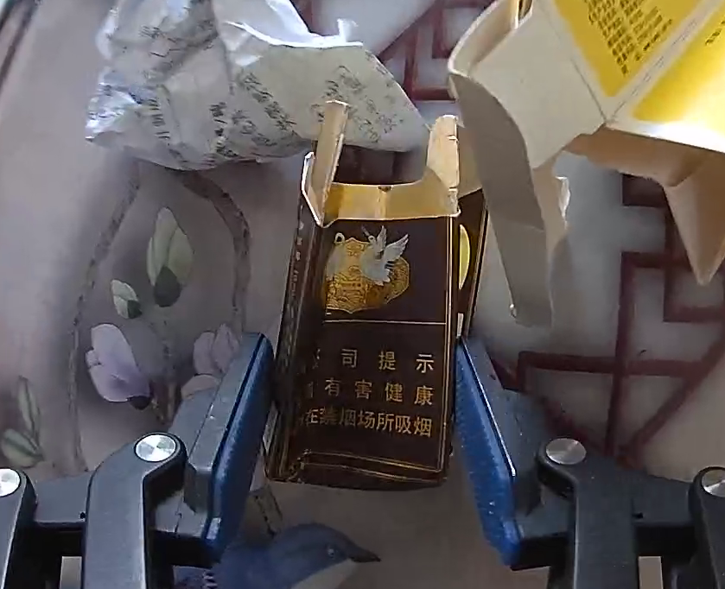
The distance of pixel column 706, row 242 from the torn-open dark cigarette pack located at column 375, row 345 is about 2.9 inches.
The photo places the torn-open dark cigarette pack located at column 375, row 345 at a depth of 4.7 inches.
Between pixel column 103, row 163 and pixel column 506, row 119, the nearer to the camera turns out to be pixel column 506, row 119.
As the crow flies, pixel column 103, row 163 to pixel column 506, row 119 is 6.7 inches.
